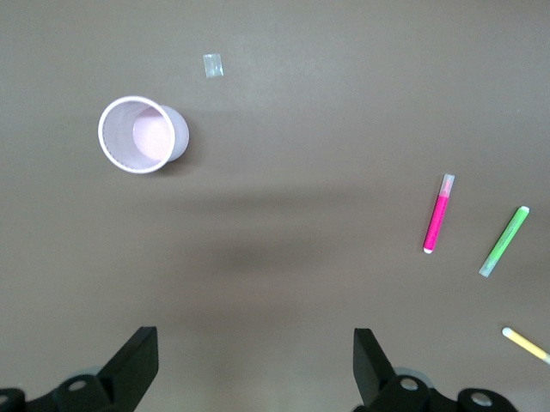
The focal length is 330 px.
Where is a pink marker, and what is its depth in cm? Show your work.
Pixel: (442, 202)
Opposite edges: (427, 253), (450, 175)
Span in the image = sqrt((450 - 427)^2 + (253 - 175)^2) = 81 px
Real span ≈ 13.1 cm
Distance = focal length * real span / span in the image = 330 * 13.1 / 81 = 53.4 cm
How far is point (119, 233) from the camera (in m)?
0.525
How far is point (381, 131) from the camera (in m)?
0.503
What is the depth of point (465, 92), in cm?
49.3
